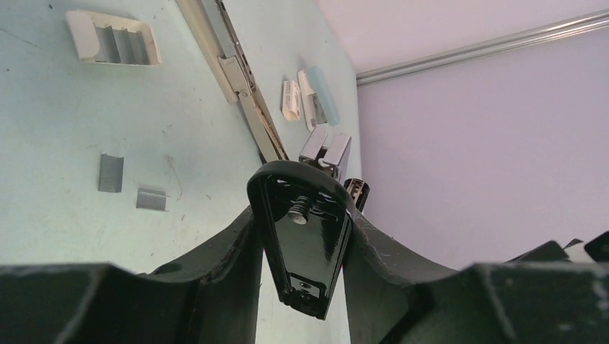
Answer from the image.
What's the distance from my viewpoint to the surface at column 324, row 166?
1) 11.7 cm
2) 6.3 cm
1) 11.7 cm
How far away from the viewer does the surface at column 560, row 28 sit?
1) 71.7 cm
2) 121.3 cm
1) 71.7 cm
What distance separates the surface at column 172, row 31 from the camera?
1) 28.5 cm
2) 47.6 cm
1) 28.5 cm
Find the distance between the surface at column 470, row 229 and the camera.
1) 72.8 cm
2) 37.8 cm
1) 72.8 cm
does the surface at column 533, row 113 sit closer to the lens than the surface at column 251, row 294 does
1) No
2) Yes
1) No
